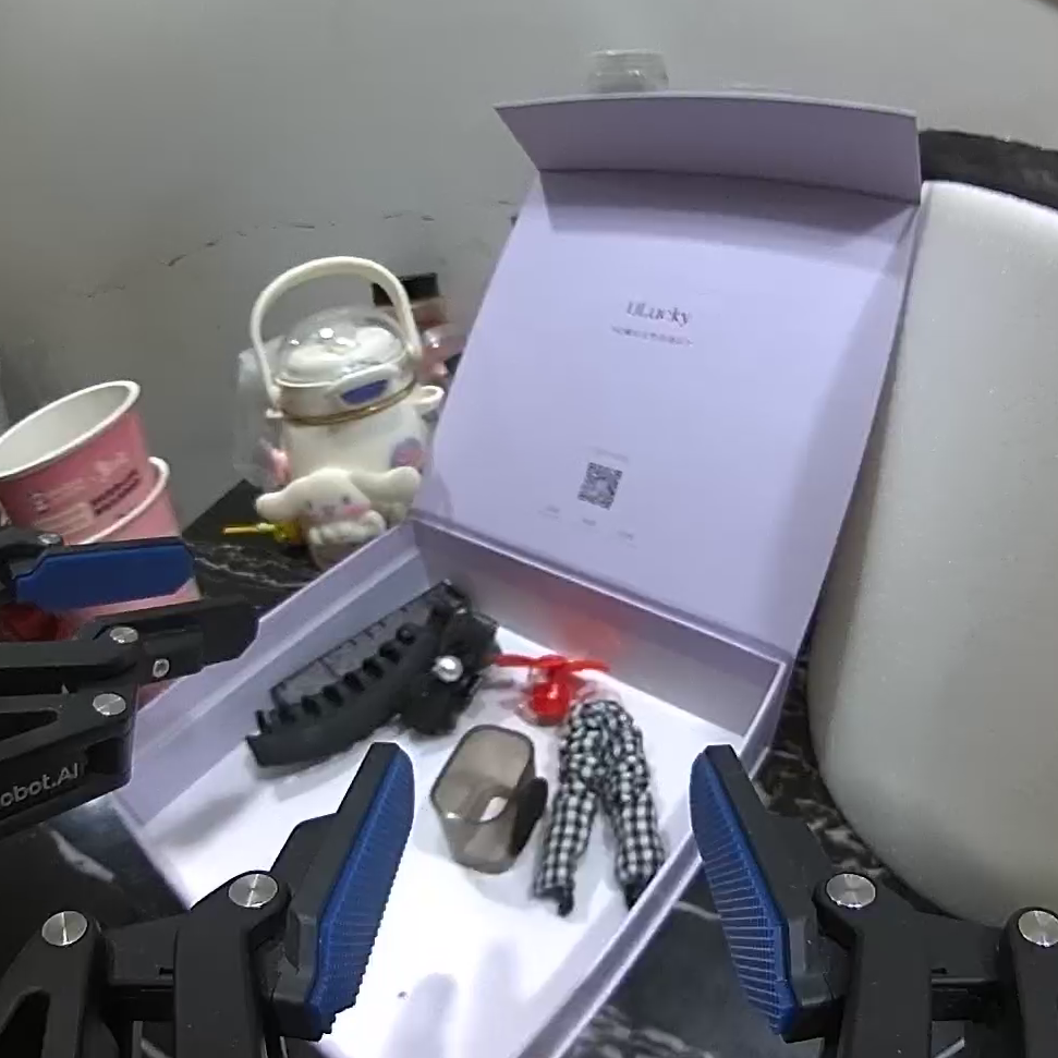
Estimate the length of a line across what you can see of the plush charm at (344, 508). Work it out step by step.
True size ≈ 4.5 cm
Edge pixels: (326, 468), (361, 543)
Apparent size = sqrt((361 - 326)^2 + (543 - 468)^2) = 83 px
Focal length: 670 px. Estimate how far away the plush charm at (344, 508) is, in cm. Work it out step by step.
Distance from the camera = focal length * true size / apparent size = 670 * 4.5 / 83 = 36.3 cm
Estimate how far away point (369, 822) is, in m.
0.096
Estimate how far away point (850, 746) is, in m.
0.258
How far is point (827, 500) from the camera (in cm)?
26.0
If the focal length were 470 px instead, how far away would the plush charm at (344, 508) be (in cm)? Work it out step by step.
Distance from the camera = focal length * true size / apparent size = 470 * 4.5 / 83 = 25.5 cm
